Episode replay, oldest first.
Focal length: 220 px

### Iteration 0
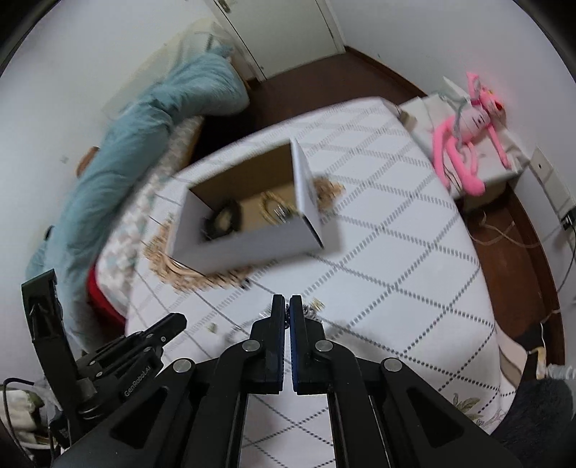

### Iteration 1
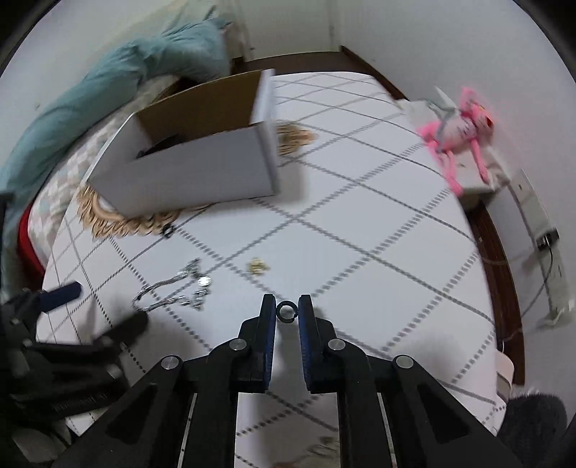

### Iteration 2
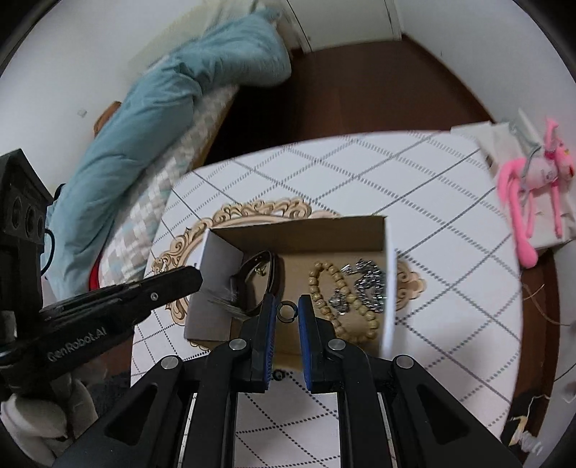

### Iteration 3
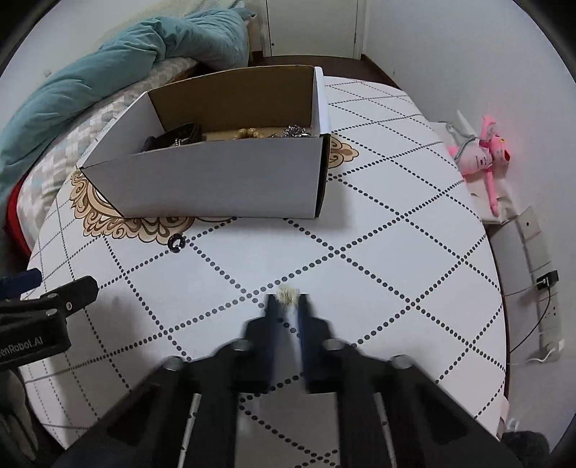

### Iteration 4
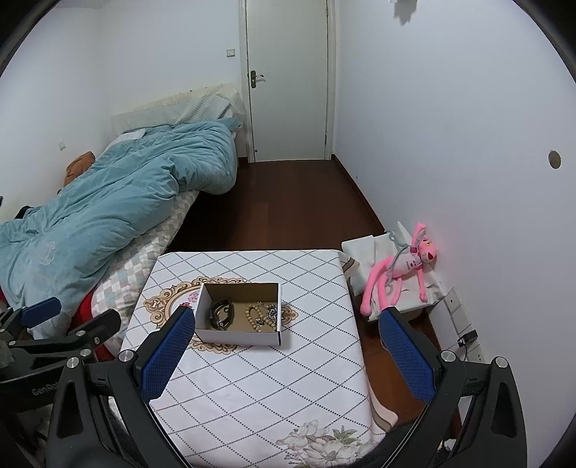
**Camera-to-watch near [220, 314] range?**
49.1 centimetres.

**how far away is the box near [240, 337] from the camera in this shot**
40.4 centimetres.

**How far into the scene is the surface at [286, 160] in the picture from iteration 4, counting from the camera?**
236.6 centimetres.

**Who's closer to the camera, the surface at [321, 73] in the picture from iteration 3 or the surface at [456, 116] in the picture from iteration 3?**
The surface at [321, 73] in the picture from iteration 3.

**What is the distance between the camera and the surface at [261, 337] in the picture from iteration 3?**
9.0 centimetres.

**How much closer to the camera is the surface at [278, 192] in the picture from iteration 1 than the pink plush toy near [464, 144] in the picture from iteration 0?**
28.5 centimetres.

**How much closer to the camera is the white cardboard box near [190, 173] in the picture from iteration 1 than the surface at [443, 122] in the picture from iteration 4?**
44.8 centimetres.

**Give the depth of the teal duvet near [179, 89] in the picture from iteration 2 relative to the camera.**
42.8 centimetres.

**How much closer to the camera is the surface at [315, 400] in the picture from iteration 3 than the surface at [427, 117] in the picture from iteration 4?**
58.1 centimetres.

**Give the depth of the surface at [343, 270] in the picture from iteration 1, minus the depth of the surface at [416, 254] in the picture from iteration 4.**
-66.1 centimetres.

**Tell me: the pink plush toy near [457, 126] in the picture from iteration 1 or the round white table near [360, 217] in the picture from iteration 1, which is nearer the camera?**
The round white table.

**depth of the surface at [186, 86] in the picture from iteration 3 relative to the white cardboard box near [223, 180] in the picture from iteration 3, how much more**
3.7 centimetres.

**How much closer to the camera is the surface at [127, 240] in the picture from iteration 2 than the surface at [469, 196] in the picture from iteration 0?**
6.9 centimetres.

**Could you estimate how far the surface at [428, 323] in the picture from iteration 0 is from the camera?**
16.8 centimetres.

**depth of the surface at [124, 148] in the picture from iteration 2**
36.1 centimetres.

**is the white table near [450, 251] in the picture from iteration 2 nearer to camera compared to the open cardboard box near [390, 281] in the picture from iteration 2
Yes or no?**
No.

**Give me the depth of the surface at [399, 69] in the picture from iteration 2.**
94.5 centimetres.

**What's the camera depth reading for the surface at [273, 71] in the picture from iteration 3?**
15.2 centimetres.

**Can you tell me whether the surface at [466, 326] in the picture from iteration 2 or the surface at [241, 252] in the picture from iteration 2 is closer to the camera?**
The surface at [466, 326] in the picture from iteration 2.

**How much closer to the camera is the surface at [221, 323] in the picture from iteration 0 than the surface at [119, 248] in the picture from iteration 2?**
11.7 centimetres.

